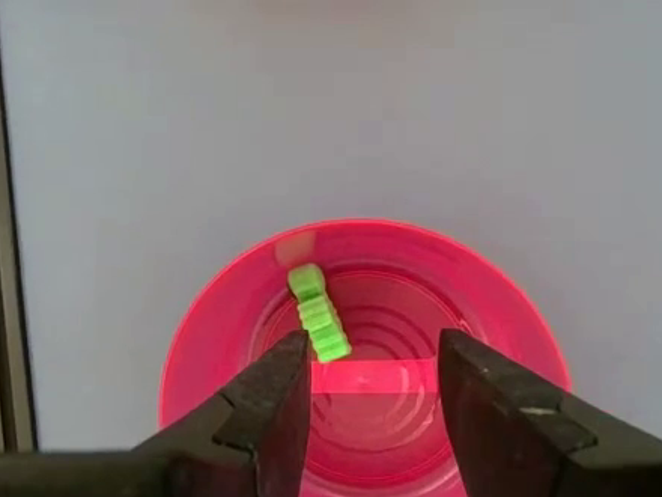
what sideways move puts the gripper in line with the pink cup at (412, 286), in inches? Roughly 0.7in right for the pink cup at (412, 286).
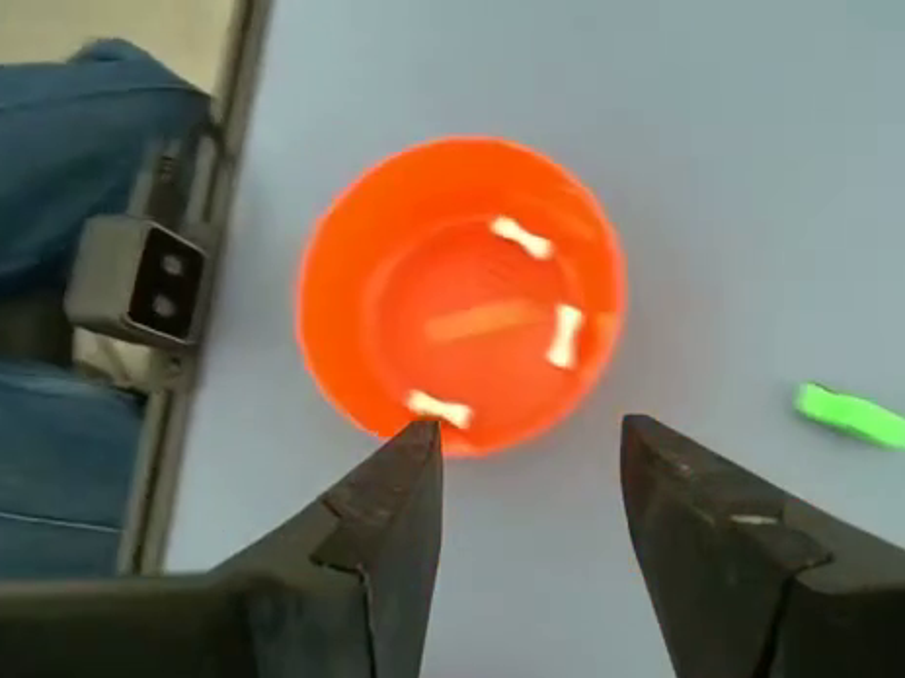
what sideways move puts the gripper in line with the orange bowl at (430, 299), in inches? Roughly 1.1in left for the orange bowl at (430, 299).
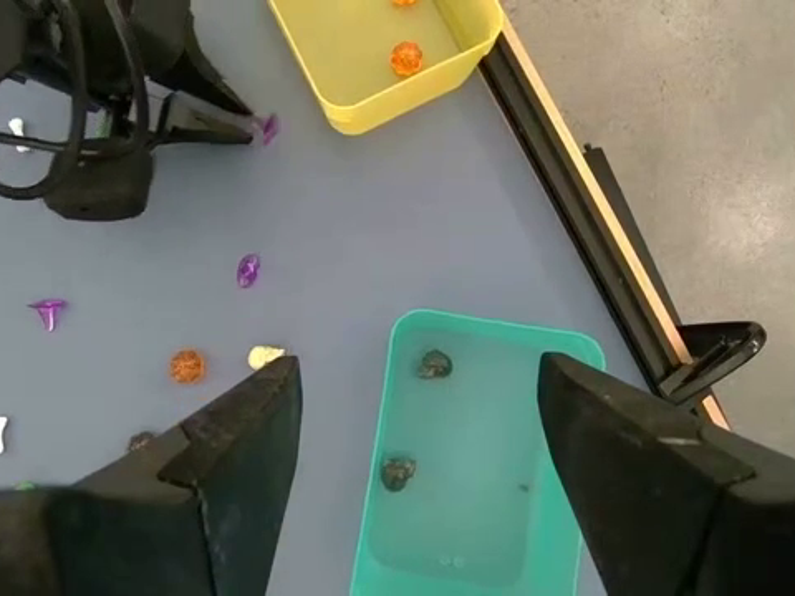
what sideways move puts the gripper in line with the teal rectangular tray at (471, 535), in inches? Roughly 2.4in right for the teal rectangular tray at (471, 535).
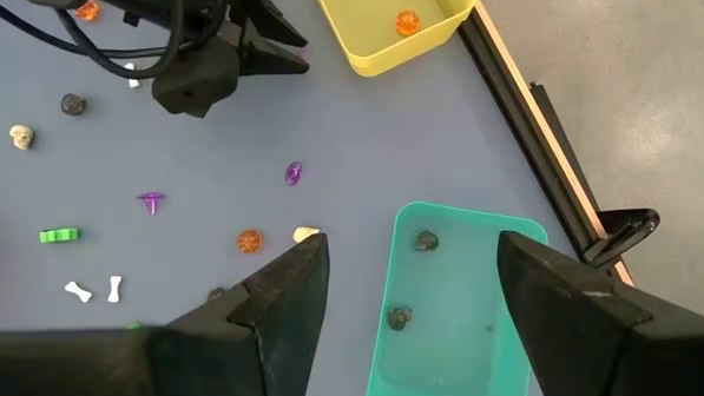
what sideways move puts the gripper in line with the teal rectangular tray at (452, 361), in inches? Roughly 2.5in right for the teal rectangular tray at (452, 361).
